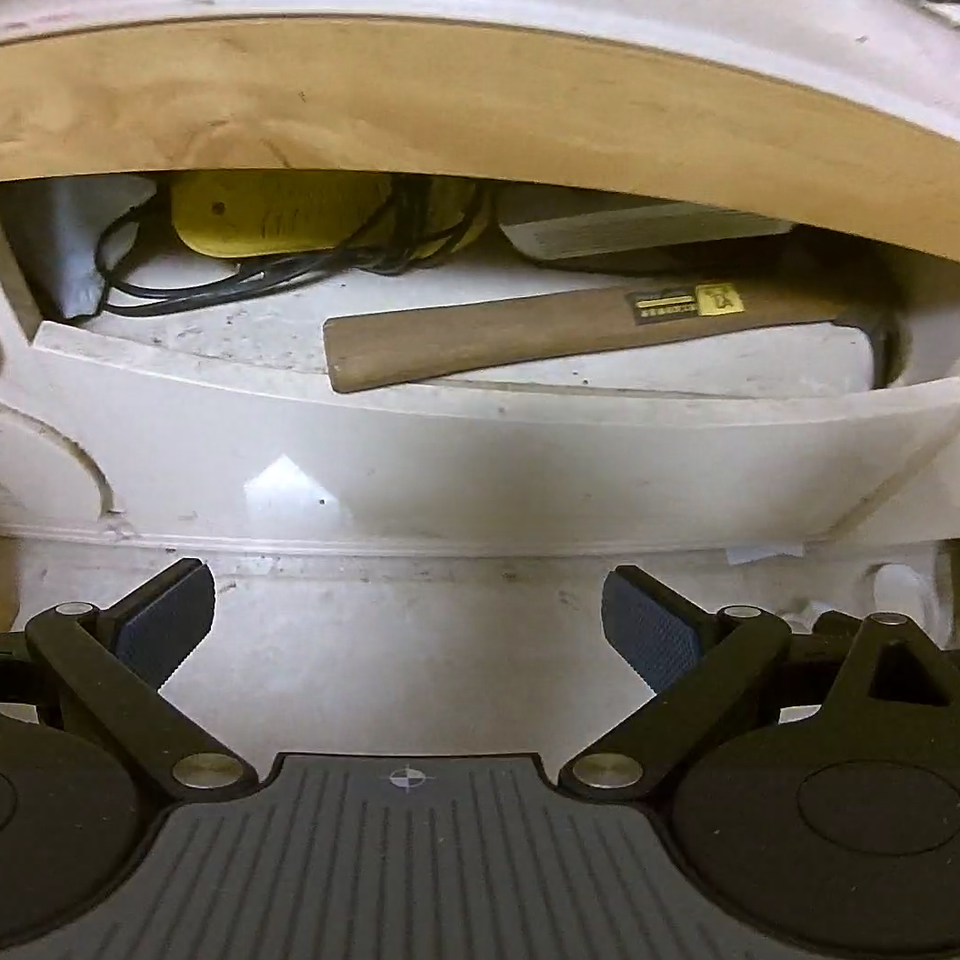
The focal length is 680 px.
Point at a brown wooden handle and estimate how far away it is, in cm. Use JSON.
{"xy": [434, 341], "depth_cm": 28.2}
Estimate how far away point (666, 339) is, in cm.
30.6
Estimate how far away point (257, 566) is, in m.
0.44
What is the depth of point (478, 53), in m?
0.16
